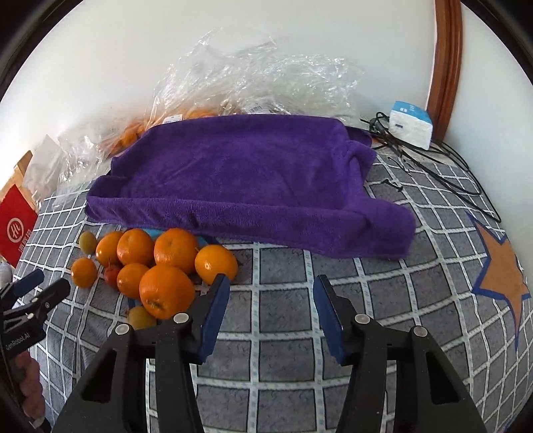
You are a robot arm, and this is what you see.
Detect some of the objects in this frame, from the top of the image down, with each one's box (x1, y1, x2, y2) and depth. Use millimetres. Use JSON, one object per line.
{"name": "clear plastic bag", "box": [144, 30, 362, 129], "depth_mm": 328}
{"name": "white blue tissue pack", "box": [389, 101, 433, 150], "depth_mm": 276}
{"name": "orange fruit", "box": [183, 108, 217, 120], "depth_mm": 327}
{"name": "black cable", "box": [361, 112, 501, 223], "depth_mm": 304}
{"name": "purple towel", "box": [86, 115, 415, 258], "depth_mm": 220}
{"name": "orange fruit", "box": [154, 228, 198, 274], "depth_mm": 148}
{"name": "orange fruit", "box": [117, 228, 154, 265], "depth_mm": 153}
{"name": "orange fruit", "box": [96, 231, 123, 267], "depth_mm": 151}
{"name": "orange fruit", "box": [195, 245, 238, 285], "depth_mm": 143}
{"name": "orange fruit", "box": [117, 263, 149, 299], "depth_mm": 132}
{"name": "orange fruit", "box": [139, 265, 195, 320], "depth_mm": 118}
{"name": "small red fruit", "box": [104, 265, 122, 289], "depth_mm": 142}
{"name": "small green fruit", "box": [127, 306, 157, 330], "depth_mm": 117}

